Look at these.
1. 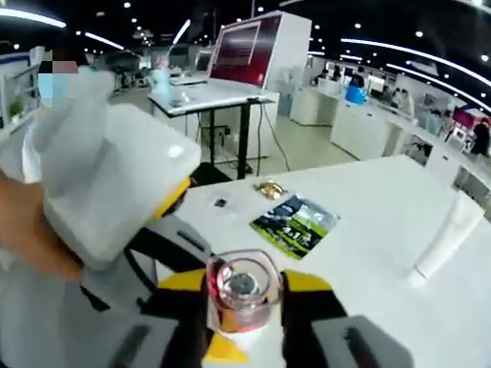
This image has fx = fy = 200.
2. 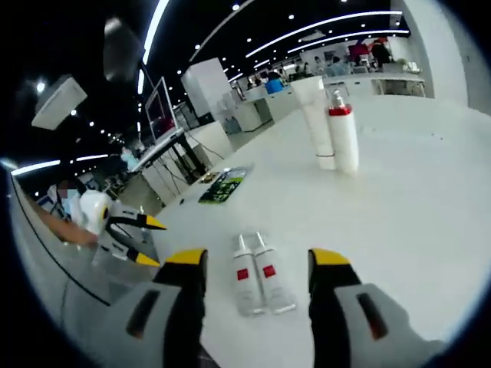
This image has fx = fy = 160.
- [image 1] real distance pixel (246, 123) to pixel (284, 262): 56.4 cm
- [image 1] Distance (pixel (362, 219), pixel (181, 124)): 166.3 cm
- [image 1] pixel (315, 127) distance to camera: 372.1 cm
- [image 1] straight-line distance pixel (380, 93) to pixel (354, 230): 587.5 cm
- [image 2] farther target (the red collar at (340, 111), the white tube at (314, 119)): the white tube
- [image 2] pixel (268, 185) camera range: 35.1 cm
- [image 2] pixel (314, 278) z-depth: 7.5 cm
